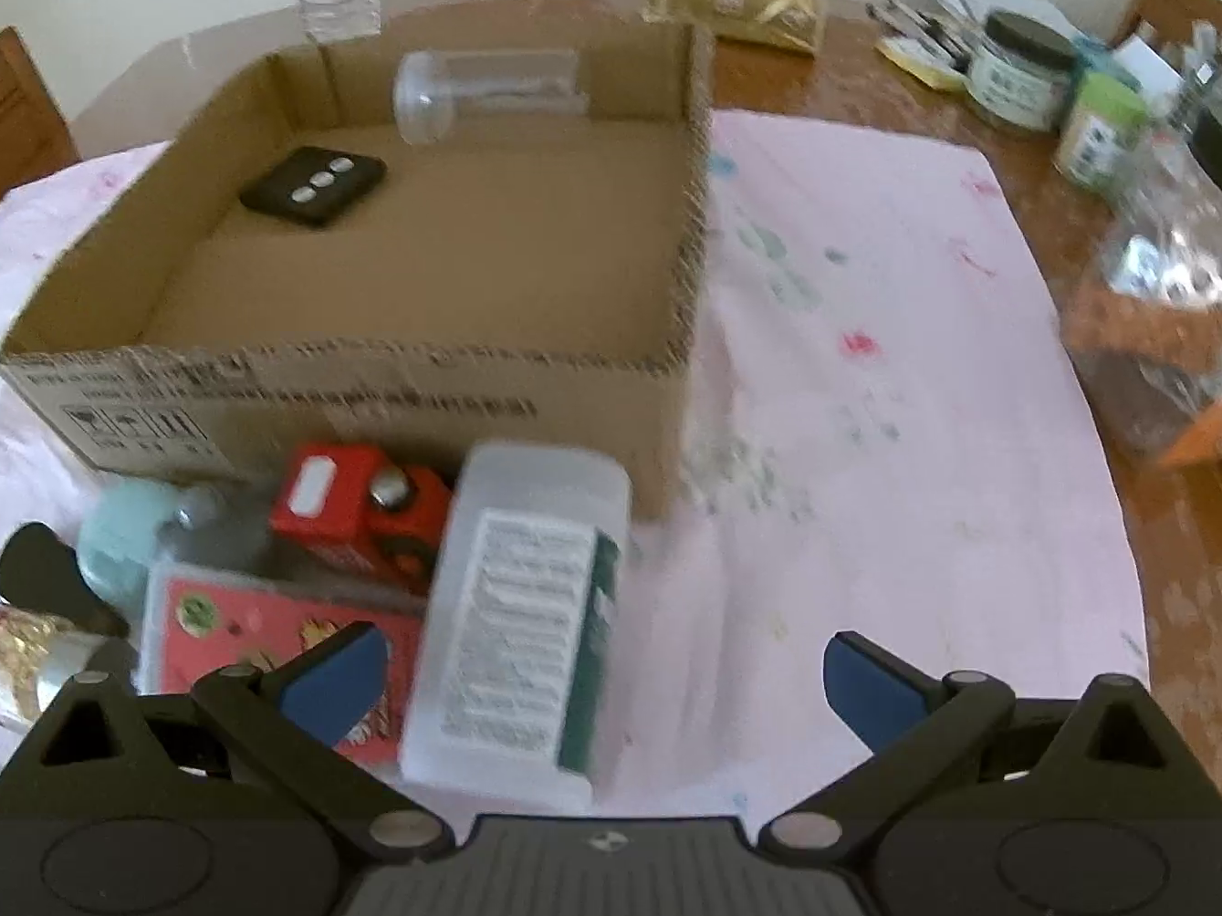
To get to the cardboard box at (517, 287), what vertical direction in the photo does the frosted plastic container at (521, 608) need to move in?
Up.
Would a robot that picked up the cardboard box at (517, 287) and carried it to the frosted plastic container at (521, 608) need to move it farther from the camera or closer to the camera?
Closer.
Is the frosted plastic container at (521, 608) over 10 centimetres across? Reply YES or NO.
NO.
